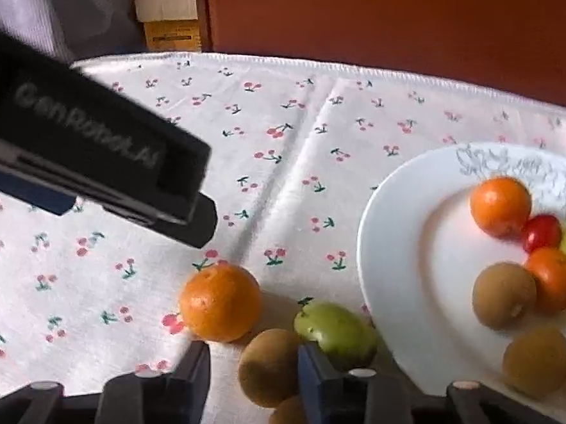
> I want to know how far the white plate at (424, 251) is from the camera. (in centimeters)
22.2 centimeters
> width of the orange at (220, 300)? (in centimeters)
3.4 centimeters
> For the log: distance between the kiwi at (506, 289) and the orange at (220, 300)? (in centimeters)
11.8 centimeters
